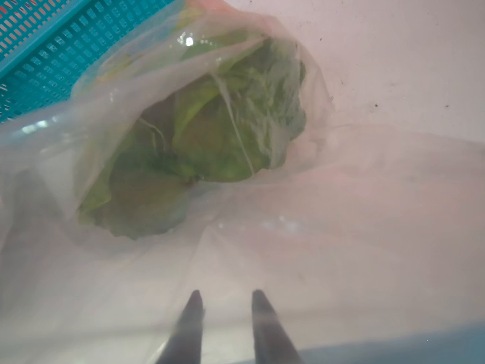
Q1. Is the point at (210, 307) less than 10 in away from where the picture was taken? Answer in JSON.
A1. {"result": true}

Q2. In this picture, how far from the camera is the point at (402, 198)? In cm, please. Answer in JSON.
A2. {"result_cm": 19.6}

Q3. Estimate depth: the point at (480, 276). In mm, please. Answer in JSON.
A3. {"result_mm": 173}

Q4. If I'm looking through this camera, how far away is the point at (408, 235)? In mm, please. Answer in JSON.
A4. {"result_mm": 188}

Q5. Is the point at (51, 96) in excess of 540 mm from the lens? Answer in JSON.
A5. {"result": false}

